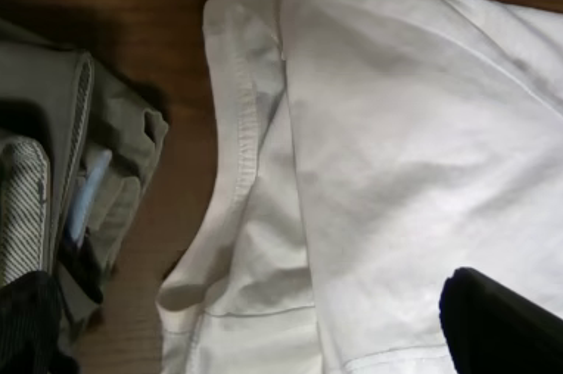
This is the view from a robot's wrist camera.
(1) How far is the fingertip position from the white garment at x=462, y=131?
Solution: 19.4 cm from the fingertips.
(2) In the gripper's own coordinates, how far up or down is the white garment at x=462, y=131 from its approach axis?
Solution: Move 4.1 cm down.
